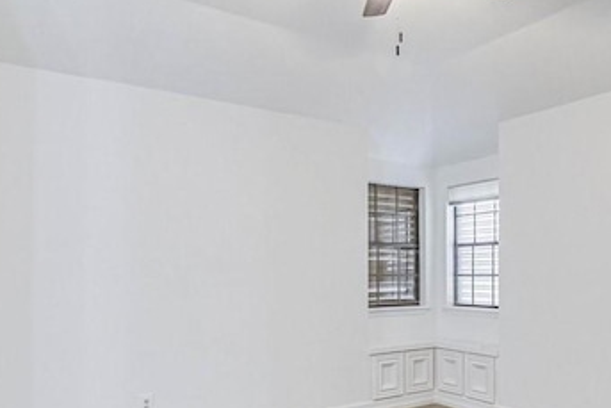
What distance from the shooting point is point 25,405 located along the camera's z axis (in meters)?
3.45

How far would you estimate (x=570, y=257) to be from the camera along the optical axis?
3843 mm

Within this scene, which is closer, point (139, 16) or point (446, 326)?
point (139, 16)

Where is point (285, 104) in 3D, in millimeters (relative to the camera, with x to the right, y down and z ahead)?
(-116, -706, 4365)

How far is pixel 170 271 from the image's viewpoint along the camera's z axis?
3927mm

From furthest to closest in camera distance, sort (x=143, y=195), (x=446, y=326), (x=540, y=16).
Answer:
(x=446, y=326) → (x=143, y=195) → (x=540, y=16)

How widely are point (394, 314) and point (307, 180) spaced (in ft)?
5.19

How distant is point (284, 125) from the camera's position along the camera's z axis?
4.45 metres

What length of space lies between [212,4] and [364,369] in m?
2.86

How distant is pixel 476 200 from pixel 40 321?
3661mm

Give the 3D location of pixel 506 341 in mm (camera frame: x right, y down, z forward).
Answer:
(1572, 1064, 4264)

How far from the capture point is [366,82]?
4301 millimetres

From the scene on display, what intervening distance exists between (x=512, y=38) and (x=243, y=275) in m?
2.37

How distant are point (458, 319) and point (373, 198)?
1.41m

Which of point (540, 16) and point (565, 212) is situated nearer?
point (540, 16)

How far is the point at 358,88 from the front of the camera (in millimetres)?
4344

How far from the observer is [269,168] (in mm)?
4363

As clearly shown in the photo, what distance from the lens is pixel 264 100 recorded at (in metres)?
4.29

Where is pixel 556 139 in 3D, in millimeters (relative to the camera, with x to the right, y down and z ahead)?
(1816, -465, 4046)

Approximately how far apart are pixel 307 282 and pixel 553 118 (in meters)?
2.18

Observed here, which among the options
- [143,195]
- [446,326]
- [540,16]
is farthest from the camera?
[446,326]

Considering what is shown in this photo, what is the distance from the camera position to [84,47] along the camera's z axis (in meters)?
3.62

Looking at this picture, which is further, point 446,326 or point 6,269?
point 446,326
